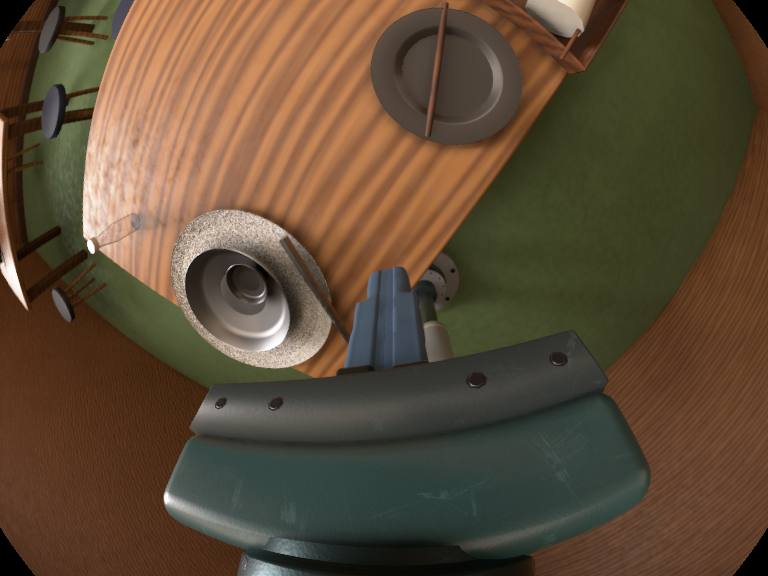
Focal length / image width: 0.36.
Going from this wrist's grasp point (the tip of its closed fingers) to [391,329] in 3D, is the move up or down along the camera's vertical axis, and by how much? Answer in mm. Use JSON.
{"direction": "down", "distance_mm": 18}

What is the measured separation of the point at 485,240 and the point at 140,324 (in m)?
2.660

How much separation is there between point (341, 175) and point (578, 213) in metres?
1.348

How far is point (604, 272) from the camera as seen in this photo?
1344mm

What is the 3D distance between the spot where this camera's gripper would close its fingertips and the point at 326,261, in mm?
407

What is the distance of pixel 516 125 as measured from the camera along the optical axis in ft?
1.279

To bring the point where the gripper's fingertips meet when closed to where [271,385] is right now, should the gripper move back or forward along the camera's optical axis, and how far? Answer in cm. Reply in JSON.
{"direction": "back", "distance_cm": 8.3}

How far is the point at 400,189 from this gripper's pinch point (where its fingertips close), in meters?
0.357

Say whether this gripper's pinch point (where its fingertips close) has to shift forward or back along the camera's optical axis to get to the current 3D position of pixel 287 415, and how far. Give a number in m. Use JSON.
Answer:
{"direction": "back", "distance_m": 0.094}

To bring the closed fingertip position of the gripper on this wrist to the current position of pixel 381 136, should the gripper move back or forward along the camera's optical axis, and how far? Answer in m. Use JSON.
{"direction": "forward", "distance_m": 0.262}

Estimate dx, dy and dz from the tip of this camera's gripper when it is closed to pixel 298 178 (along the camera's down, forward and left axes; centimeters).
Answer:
(-19.7, 30.0, 16.0)

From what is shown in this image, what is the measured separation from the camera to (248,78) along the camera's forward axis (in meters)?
0.347

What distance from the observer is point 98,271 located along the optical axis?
4.566 ft

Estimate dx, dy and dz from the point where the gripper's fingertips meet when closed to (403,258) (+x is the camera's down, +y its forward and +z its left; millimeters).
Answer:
(-56, 380, -34)

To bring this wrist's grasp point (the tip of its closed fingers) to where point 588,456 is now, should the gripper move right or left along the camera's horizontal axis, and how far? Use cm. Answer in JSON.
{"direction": "right", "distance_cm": 3.2}

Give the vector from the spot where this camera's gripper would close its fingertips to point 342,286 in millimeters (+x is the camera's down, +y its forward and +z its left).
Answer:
(-1, 415, 91)

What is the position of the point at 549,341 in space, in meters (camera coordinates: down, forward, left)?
(0.013, 0.059, -0.041)

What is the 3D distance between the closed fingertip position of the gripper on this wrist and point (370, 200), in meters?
0.359

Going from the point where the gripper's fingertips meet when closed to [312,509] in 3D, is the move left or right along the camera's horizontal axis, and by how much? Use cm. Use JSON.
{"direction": "left", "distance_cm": 1.7}

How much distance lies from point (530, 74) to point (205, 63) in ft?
2.005
